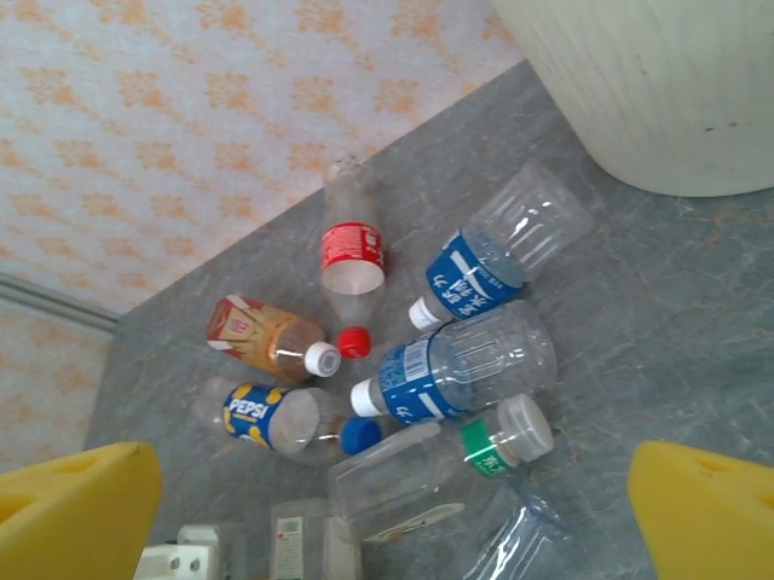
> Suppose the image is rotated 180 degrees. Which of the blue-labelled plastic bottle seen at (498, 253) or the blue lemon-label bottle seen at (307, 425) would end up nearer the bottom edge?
the blue-labelled plastic bottle
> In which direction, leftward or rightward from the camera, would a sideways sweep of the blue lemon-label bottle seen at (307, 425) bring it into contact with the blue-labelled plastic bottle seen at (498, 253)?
rightward
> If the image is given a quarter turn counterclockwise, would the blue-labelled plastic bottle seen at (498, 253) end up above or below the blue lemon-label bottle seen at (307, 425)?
above
